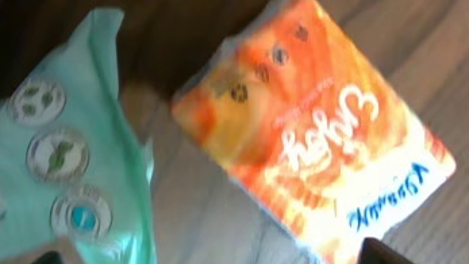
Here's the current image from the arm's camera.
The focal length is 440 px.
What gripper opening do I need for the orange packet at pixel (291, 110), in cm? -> 4.9 cm
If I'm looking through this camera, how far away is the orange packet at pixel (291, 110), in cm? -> 12.0 cm
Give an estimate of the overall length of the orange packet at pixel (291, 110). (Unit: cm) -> 7.5 cm
